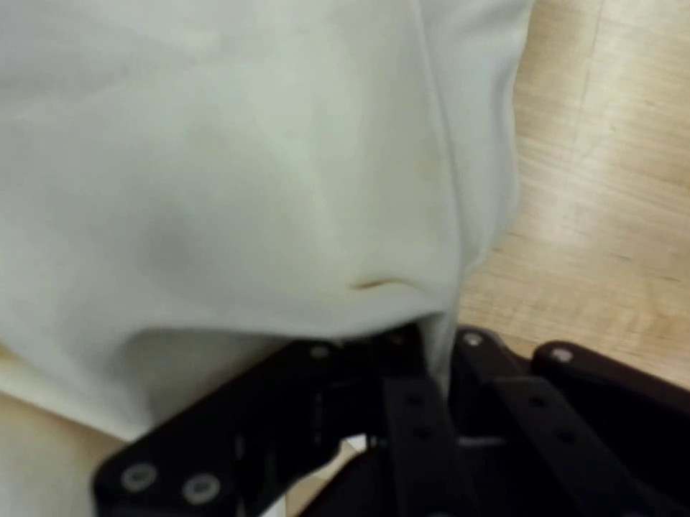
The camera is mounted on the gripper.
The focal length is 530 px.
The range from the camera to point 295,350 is 0.12 m.
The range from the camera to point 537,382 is 0.10 m.
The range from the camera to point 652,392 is 0.11 m.
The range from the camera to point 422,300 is 0.14 m.
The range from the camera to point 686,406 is 0.11 m.
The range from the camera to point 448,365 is 0.13 m.
